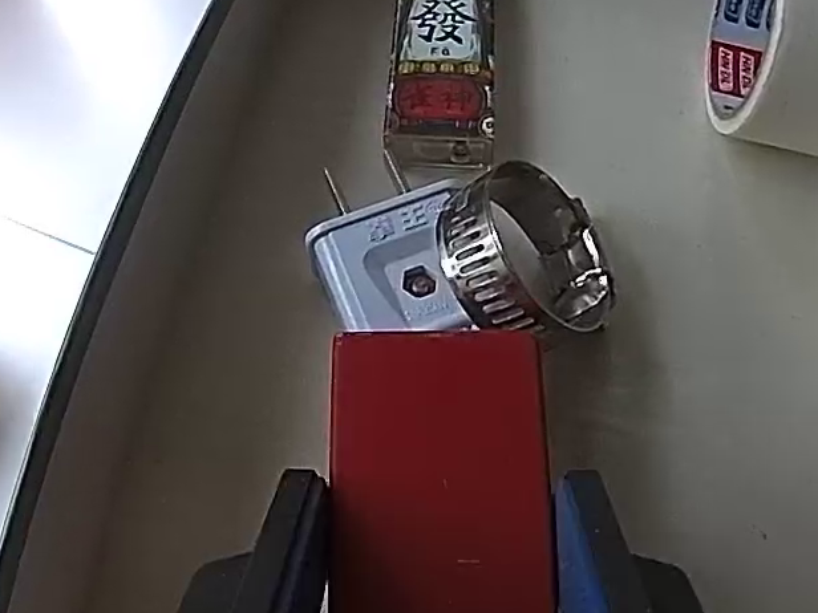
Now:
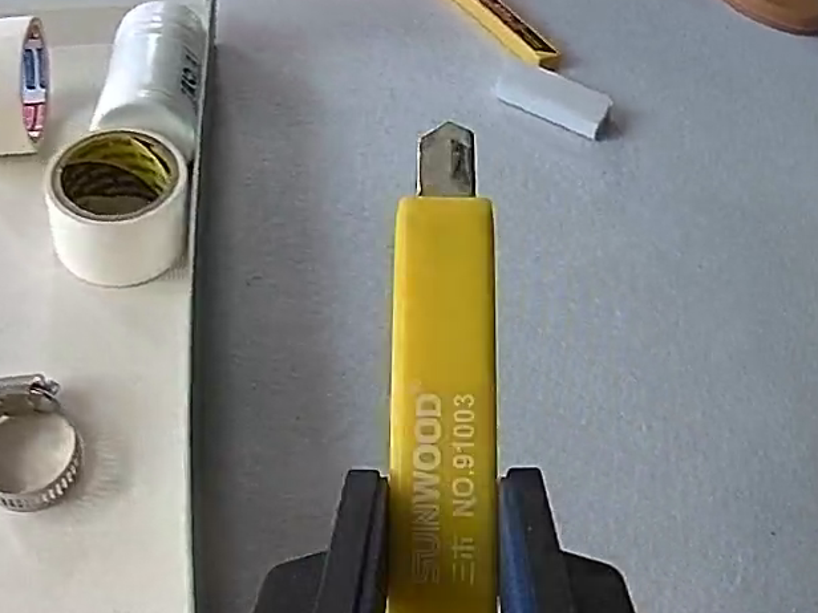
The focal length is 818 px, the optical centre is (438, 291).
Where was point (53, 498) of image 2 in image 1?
out of view
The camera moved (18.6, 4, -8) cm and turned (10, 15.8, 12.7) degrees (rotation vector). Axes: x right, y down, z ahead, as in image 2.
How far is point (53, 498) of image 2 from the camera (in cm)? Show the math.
In image 1: out of view, so can't triangulate
Depth by eye ≈ 20.7 cm
